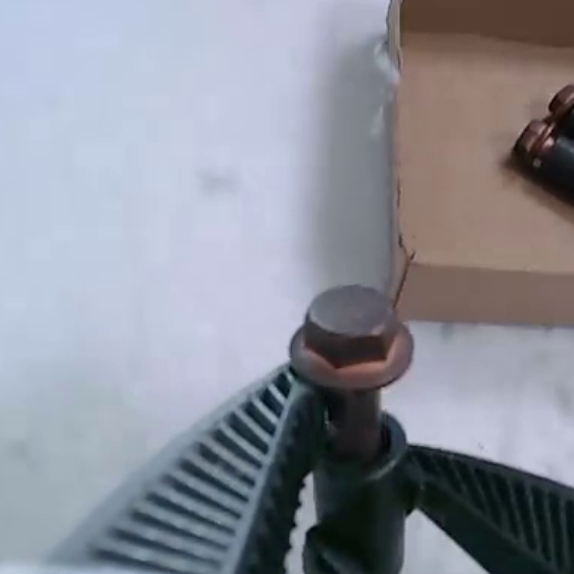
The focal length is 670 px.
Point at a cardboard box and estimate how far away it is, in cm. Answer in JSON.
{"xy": [491, 29], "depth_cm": 30.8}
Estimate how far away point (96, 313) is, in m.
0.22
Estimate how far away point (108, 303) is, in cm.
22.5
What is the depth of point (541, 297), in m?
0.22
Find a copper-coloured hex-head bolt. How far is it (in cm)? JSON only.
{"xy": [352, 346], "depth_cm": 10.6}
